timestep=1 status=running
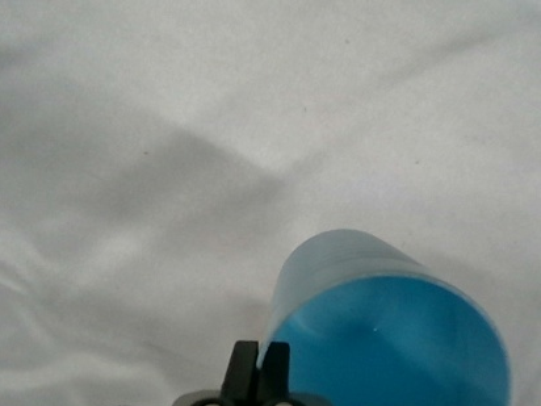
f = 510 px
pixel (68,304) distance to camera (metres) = 0.344
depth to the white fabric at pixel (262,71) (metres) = 0.309
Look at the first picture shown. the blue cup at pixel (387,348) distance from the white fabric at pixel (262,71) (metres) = 0.178
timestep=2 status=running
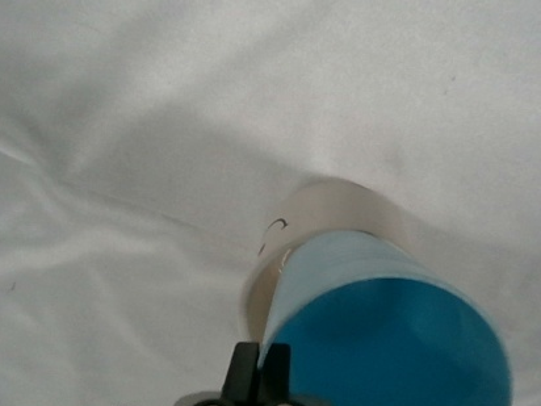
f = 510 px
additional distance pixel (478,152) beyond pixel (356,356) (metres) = 0.076
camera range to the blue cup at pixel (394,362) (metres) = 0.206
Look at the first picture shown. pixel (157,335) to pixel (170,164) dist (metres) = 0.117
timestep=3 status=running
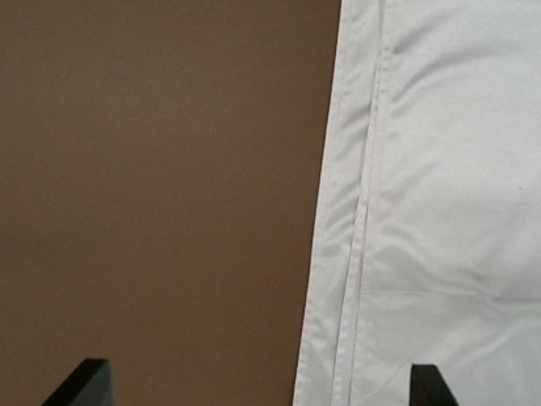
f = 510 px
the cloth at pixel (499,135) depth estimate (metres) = 0.531
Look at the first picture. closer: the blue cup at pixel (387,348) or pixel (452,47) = blue cup at pixel (387,348)
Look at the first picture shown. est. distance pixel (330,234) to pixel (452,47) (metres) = 0.136
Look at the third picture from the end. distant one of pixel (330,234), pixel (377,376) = pixel (330,234)
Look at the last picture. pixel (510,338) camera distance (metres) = 0.557
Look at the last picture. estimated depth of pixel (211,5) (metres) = 0.540
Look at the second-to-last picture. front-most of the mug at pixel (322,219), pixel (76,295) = mug at pixel (322,219)
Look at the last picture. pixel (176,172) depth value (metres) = 0.565
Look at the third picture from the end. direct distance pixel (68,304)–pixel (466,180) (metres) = 0.273
